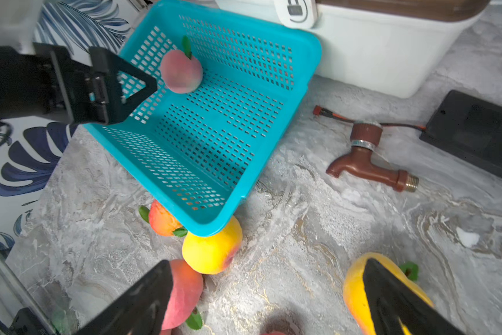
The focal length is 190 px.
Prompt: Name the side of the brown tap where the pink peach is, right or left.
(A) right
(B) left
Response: B

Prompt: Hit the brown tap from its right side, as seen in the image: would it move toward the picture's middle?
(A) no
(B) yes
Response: B

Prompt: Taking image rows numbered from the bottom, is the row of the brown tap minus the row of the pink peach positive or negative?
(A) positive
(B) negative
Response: B

